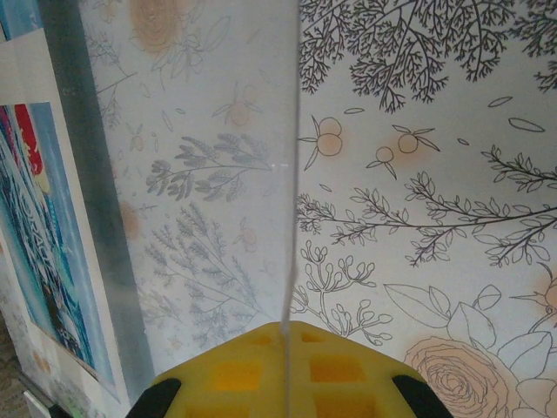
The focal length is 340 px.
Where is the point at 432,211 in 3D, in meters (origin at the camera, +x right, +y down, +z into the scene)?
(0.052, 0.001, 0.117)

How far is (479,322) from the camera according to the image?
0.12 metres

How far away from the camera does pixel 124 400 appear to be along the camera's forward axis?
347 mm

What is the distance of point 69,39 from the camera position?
22.6 centimetres

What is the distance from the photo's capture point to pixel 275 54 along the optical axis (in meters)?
0.14

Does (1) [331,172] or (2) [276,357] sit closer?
(2) [276,357]

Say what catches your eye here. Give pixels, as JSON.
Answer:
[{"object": "clear sheet", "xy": [209, 191]}]

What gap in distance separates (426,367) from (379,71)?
0.11 meters

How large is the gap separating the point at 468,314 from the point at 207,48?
0.510 ft

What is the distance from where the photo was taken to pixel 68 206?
297 mm

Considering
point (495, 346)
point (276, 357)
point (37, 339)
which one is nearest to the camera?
point (276, 357)

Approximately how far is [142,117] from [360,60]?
13.9cm

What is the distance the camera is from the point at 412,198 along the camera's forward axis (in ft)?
0.39

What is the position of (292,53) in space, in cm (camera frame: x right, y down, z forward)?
(0.5, -6.1, 13.2)

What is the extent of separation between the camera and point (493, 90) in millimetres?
97

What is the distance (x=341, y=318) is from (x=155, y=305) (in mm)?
160

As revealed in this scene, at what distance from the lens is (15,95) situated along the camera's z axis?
30.4 centimetres

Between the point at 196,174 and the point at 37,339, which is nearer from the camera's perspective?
the point at 196,174
